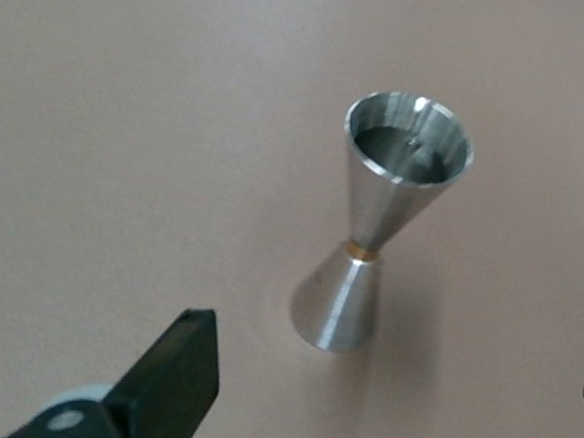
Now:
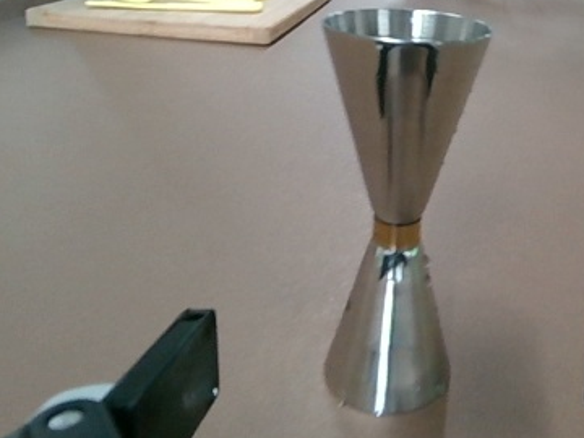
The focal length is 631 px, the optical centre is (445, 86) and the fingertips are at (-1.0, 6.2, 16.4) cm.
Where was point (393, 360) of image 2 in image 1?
[343, 323]
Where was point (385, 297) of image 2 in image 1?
[345, 286]
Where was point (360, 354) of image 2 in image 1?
[321, 315]
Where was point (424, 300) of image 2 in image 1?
[371, 288]
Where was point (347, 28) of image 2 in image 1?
[360, 131]
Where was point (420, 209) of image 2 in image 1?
[385, 243]
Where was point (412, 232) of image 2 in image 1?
[374, 254]
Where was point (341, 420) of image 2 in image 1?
[302, 353]
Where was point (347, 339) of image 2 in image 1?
[313, 303]
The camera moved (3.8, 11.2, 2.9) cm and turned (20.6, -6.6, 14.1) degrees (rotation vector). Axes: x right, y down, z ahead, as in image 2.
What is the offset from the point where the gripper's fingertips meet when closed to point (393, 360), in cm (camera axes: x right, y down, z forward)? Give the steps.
In image 1: (343, 323)
Lens distortion: small
With the camera's turn undone = (343, 323) rotated by (-20.6, 6.6, -14.1) degrees = (508, 647)
Parallax in y = 647 - 360 = 287 px
Pixels from centre = 647 - 86 = 561 px
Depth = (focal length · move down - pixels from centre · move ahead) / parallax = (631 · 11.2 - 561 · 2.9) / 287 = (7067.2 - 1626.9) / 287 = 5440.3 / 287 = 19.0 cm
Right of the camera = (x - centre x) · depth / focal length = (393 - 445) · 19.0 / 631 = -1.6 cm
Down from the camera = (y - centre y) · depth / focal length = (360 - 86) · 19.0 / 631 = 8.3 cm
Offset = (right, down, depth) - fingertips = (-1.6, 8.3, 19.0) - (-1.0, 6.2, 16.4) = (-0.6, 2.1, 2.6) cm
Would the fingertips close on that exact spot? no
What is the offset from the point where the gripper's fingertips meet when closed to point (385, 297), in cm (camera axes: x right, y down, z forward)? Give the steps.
In image 1: (345, 286)
Lens distortion: small
With the camera's turn undone = (345, 286) rotated by (-20.6, 6.6, -14.1) degrees = (499, 592)
Parallax in y = 592 - 297 = 295 px
Pixels from centre = 592 - 86 = 506 px
Depth = (focal length · move down - pixels from centre · move ahead) / parallax = (631 · 11.2 - 506 · 2.9) / 295 = (7067.2 - 1467.4) / 295 = 5599.8 / 295 = 19.0 cm
Right of the camera = (x - centre x) · depth / focal length = (385 - 445) · 19.0 / 631 = -1.8 cm
Down from the camera = (y - centre y) · depth / focal length = (297 - 86) · 19.0 / 631 = 6.4 cm
Offset = (right, down, depth) - fingertips = (-1.8, 6.4, 19.0) - (-1.0, 6.2, 16.4) = (-0.8, 0.2, 2.6) cm
Would the fingertips close on that exact spot? no
